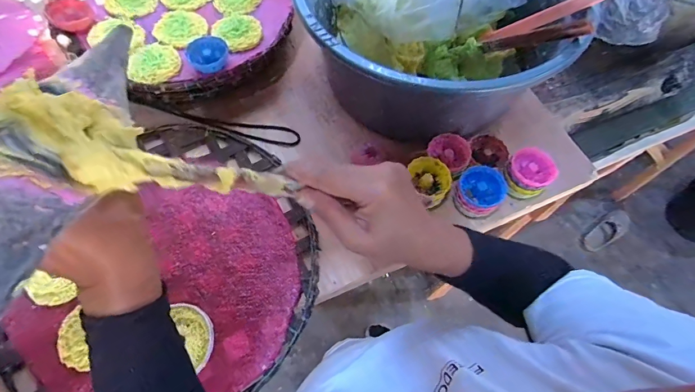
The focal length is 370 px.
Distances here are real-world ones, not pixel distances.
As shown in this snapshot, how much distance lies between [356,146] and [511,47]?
0.904 feet

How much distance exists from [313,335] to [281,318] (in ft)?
3.147

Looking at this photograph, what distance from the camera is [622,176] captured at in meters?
1.482

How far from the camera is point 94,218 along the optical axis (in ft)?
0.745

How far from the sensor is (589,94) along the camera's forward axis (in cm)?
90.6

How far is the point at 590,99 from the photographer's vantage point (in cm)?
90.8

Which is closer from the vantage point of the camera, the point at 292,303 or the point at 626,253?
the point at 292,303

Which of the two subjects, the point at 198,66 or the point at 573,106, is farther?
the point at 573,106

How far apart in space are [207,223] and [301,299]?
16.9 cm

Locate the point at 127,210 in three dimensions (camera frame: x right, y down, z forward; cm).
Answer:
(-14.3, 0.9, 24.1)

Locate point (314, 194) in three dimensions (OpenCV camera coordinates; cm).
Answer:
(-2.4, -0.1, 27.4)

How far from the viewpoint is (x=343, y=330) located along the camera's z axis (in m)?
1.356

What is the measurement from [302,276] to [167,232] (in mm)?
197

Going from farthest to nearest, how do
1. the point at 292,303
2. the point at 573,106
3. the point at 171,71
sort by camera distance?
the point at 573,106
the point at 171,71
the point at 292,303

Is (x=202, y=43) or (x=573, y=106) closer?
(x=202, y=43)

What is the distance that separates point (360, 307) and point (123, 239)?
3.907 feet

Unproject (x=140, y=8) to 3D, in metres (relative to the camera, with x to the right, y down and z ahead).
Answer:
(-0.336, -0.305, 0.604)

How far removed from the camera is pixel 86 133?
21.6cm

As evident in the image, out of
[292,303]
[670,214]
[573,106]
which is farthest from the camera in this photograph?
[670,214]

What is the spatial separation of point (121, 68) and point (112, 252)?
136 mm

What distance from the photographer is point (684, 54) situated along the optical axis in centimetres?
93.9

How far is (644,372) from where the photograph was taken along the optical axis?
21.0 centimetres

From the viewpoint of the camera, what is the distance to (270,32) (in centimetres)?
59.9
